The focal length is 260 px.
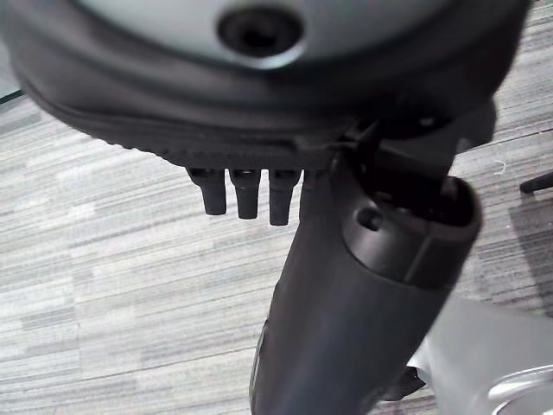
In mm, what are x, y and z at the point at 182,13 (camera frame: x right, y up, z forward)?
(-13, 28, 36)

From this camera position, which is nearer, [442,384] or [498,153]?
[442,384]

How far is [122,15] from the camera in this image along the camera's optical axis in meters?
0.037

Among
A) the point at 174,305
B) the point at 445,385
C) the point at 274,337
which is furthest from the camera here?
the point at 174,305

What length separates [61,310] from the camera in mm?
659

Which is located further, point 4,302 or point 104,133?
point 4,302

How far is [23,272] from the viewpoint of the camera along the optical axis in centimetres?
68.9

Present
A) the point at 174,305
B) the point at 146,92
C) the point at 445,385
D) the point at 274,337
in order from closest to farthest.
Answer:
the point at 146,92
the point at 274,337
the point at 445,385
the point at 174,305

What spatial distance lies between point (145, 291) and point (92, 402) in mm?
282

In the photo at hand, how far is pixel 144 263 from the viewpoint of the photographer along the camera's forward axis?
655 millimetres

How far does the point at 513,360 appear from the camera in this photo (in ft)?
0.420

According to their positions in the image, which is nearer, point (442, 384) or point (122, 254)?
point (442, 384)

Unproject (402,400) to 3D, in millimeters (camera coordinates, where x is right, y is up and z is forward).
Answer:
(274, -413, 583)

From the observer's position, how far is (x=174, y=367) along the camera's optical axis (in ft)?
1.972

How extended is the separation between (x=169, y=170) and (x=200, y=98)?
713 millimetres

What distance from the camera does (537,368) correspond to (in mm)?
114

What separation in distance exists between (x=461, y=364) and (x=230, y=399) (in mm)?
568

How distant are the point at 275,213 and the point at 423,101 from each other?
4.55 inches

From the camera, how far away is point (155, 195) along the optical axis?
0.687 m

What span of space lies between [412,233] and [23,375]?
3.227 ft

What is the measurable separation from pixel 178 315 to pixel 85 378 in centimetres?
27.3

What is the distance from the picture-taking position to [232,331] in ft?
1.969

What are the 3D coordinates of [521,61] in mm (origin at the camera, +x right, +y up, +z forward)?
(625, 395, 670)
